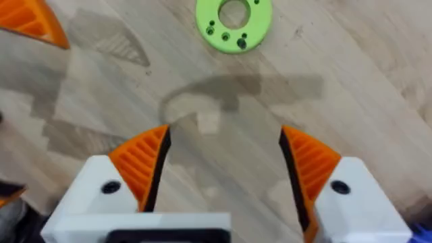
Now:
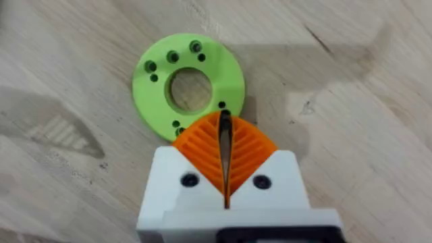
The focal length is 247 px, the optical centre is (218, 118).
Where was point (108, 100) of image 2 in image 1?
[155, 23]
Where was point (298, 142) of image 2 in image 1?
[288, 60]
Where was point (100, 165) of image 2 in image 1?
[146, 72]
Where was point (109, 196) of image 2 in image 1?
[151, 96]
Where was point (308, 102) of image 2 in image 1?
[297, 30]
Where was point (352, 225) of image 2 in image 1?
[325, 124]
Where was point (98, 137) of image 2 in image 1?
[146, 51]
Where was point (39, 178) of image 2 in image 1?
[100, 81]
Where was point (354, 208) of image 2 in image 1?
[327, 111]
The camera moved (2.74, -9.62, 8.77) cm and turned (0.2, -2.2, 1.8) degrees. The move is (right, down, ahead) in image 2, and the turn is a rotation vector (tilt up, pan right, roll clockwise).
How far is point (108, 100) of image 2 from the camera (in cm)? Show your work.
Same point in image 1: (155, 23)
Lens distortion: small
Corrected for the turn = (155, 23) rotated by (-0.2, 2.2, -1.8) degrees = (162, 27)
Parallax in y = 27 - 100 = -73 px
Pixels from centre = 27 - 118 = -91 px
Depth = (focal length * move down - pixels from centre * move ahead) / parallax = (247 * (-9.62) - (-91) * 8.77) / (-73) = (-2376.14 - (-798.07)) / (-73) = -1578.07 / (-73) = 21.6 cm
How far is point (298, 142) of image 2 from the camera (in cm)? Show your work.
Same point in image 1: (288, 60)
Lens distortion: small
Corrected for the turn = (288, 60) rotated by (-0.2, 2.2, -1.8) degrees = (296, 58)
Parallax in y = 58 - 142 = -84 px
Pixels from centre = 58 - 118 = -60 px
Depth = (focal length * move down - pixels from centre * move ahead) / parallax = (247 * (-9.62) - (-60) * 8.77) / (-84) = (-2376.14 - (-526.2)) / (-84) = -1849.94 / (-84) = 22.0 cm
